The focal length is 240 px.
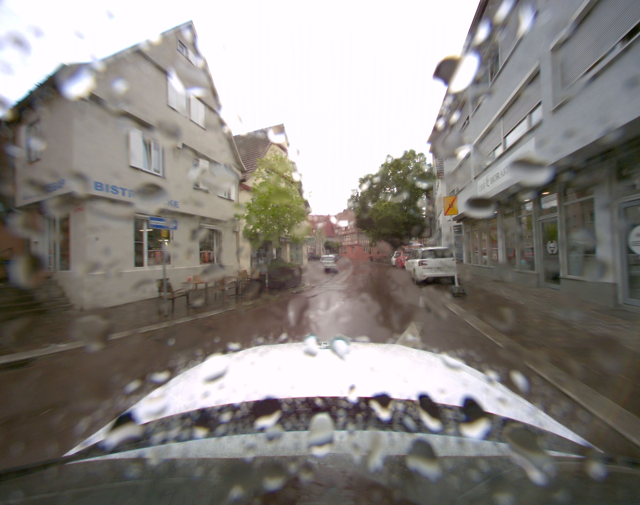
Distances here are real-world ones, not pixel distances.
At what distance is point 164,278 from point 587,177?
13.4m

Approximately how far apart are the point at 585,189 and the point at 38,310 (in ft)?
48.5

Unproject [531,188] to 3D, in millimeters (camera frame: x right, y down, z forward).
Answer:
(6421, -1912, 7432)

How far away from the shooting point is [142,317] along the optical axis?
28.0ft

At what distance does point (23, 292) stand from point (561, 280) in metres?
15.3

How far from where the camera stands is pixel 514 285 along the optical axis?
329 inches

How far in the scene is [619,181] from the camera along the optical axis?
530cm

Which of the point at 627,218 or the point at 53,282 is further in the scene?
the point at 53,282

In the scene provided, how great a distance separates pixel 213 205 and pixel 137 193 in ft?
12.3

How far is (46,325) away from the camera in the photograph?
7088 mm

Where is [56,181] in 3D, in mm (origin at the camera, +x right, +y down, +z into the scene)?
(-8044, -2067, 7191)

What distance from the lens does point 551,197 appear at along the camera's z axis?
7.23 m

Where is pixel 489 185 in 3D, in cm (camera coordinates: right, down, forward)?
(619, -243, 898)

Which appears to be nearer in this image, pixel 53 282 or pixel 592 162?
pixel 592 162

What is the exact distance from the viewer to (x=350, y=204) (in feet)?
101

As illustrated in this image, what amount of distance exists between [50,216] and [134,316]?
4.98 m

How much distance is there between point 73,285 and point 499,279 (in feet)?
50.6

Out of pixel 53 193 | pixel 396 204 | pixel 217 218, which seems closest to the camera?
pixel 53 193

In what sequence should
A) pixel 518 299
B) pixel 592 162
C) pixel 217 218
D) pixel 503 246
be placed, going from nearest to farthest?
pixel 592 162, pixel 518 299, pixel 503 246, pixel 217 218

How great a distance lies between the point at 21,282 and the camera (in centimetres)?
706

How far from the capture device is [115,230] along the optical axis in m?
7.93

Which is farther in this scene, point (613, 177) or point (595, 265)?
point (595, 265)

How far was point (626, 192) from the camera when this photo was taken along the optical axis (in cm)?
529
